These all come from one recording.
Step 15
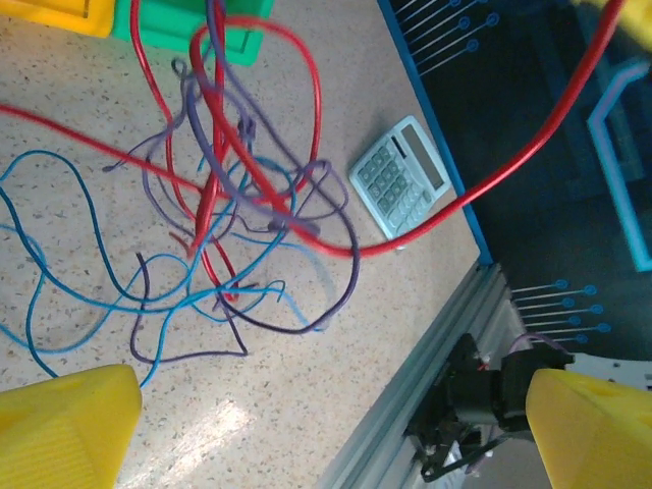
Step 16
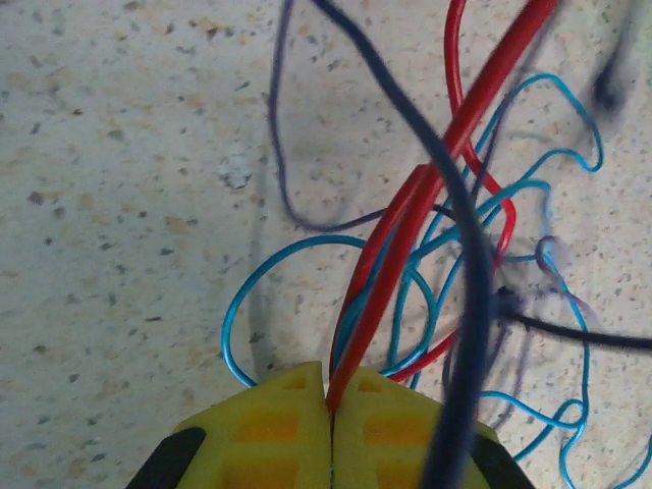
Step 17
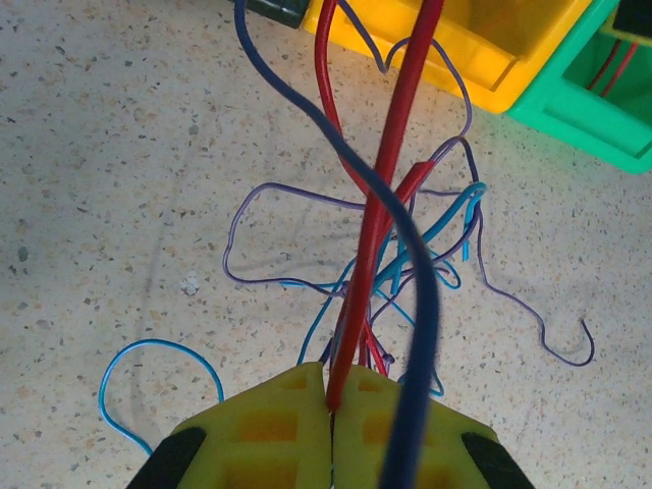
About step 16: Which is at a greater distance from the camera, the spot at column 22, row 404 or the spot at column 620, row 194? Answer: The spot at column 620, row 194.
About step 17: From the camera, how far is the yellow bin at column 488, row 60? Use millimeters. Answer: 198 millimetres.
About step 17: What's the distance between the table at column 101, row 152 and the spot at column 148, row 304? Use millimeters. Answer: 67 millimetres.
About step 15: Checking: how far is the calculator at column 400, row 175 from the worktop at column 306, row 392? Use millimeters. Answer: 285 millimetres.
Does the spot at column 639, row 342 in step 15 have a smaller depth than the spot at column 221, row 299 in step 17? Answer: No.
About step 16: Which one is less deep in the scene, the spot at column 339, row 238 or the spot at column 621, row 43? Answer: The spot at column 339, row 238.
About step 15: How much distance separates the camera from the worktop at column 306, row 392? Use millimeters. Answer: 342 millimetres.
